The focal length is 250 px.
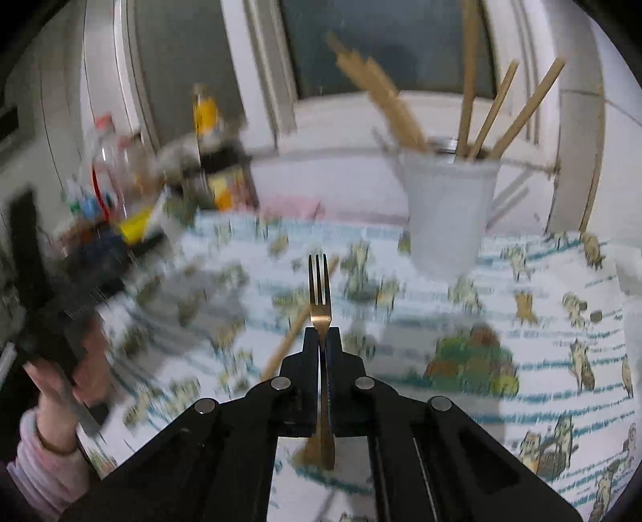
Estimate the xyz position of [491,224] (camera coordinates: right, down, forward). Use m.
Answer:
(0.226, -0.062, 0.269)

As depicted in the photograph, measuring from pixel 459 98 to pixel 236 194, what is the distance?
370mm

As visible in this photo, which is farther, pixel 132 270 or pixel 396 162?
pixel 396 162

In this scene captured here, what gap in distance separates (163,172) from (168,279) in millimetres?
200

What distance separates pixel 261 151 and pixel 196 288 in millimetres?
229

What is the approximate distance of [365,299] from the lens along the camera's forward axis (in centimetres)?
22.3

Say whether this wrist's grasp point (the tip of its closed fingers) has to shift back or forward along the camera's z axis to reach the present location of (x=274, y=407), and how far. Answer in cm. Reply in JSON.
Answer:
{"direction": "back", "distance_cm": 6.1}

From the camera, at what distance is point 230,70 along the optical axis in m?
0.28

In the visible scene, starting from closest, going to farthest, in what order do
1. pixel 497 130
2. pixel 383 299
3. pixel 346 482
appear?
pixel 346 482
pixel 383 299
pixel 497 130

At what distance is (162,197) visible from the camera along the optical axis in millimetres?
327

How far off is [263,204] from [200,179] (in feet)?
0.39

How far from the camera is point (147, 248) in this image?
0.505ft

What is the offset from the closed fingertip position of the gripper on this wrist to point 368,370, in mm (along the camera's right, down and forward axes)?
(32, 35, 37)

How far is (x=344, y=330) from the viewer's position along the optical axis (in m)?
0.20

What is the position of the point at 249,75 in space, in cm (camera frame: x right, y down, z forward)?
(-10.5, -28.2, 26.3)

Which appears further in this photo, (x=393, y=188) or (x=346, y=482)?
(x=393, y=188)

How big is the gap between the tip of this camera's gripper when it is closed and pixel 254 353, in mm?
95

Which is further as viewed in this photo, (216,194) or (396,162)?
(216,194)

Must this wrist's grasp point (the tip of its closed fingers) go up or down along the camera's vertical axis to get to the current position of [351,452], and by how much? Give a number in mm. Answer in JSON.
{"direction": "down", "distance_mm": 75}

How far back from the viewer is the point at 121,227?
28.7cm

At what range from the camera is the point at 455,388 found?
0.448 ft

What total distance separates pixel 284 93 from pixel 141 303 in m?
0.39

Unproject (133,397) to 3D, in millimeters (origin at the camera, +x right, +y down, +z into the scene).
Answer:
(-185, 125, 166)

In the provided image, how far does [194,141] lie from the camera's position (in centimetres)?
41.4

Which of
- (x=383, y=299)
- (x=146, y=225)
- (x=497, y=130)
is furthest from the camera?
(x=146, y=225)

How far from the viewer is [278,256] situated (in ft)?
1.00

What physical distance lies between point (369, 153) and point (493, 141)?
0.546 feet
